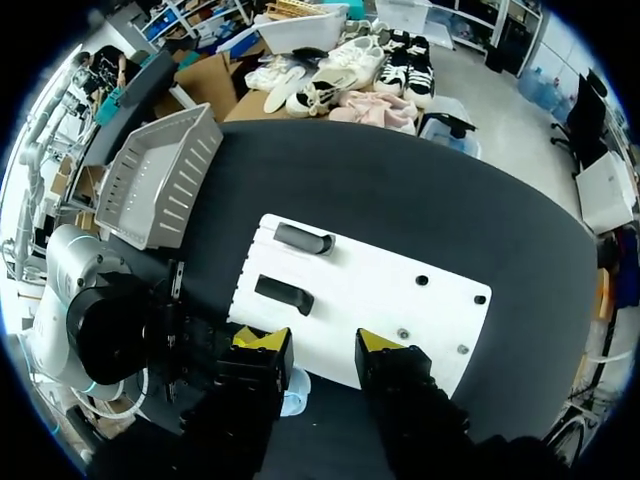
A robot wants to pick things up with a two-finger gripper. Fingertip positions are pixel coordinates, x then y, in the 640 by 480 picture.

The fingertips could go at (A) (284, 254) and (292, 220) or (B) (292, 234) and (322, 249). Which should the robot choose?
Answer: A

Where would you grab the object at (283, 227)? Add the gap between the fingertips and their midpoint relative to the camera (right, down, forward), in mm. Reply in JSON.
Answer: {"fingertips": [[301, 260], [313, 224]], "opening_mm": 42, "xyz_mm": [-19, -10, 231]}

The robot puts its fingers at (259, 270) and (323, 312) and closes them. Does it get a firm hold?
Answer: Yes

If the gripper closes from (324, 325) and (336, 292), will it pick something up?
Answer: No

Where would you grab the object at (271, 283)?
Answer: [[282, 311], [296, 275]]

